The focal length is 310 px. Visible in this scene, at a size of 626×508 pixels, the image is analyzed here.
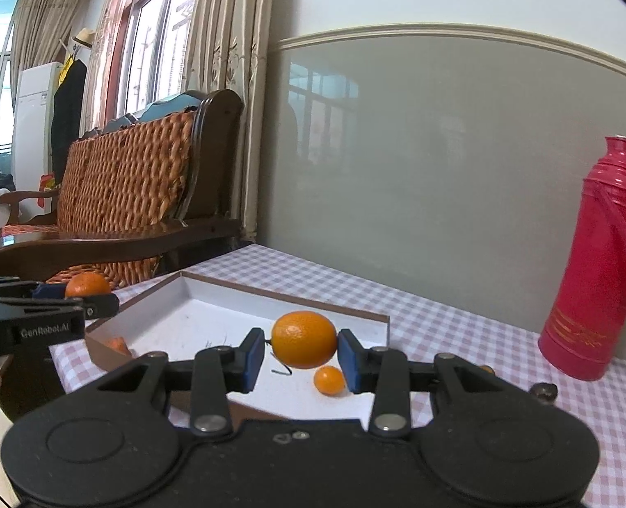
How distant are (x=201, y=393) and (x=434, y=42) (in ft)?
2.187

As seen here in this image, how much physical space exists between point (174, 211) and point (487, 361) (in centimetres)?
70.6

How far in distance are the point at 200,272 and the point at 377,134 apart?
0.452 m

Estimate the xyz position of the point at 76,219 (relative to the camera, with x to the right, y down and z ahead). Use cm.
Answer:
(-108.8, -16.9, 109.4)

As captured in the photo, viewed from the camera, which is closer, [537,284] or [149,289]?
[149,289]

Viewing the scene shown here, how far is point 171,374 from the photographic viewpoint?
0.083 m

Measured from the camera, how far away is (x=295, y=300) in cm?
41.6

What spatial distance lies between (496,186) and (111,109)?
2.056 meters

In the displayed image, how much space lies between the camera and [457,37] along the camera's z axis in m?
0.437

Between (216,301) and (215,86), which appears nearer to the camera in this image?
(216,301)

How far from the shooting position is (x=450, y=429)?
0.051 meters

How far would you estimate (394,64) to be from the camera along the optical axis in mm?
528

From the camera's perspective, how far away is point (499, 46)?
395 millimetres

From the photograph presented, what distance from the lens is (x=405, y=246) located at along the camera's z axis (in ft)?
1.976

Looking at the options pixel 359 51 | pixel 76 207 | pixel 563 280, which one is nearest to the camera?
pixel 563 280

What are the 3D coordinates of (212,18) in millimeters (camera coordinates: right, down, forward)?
(-282, -688, 656)

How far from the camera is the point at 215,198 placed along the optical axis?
0.728 metres

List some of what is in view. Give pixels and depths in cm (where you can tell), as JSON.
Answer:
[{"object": "white tray", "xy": [194, 289], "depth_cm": 45.4}, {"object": "small orange", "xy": [330, 379], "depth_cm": 29.2}, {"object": "red flask", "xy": [596, 272]}]
